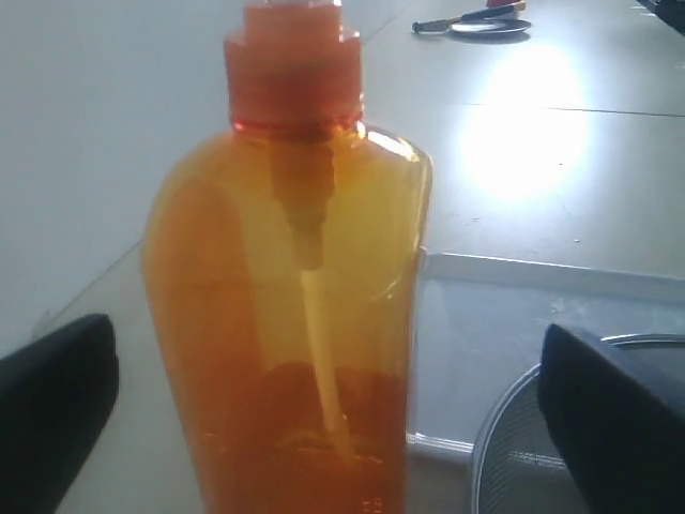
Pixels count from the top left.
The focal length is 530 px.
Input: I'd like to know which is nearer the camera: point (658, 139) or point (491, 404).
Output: point (491, 404)
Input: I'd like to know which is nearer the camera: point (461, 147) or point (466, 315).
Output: point (466, 315)
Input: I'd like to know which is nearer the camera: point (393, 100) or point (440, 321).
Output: point (440, 321)
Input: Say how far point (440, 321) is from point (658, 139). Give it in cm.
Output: 45.1 cm
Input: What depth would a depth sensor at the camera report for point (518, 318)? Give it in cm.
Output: 38.1 cm
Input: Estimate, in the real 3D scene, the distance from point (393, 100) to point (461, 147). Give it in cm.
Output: 20.6 cm
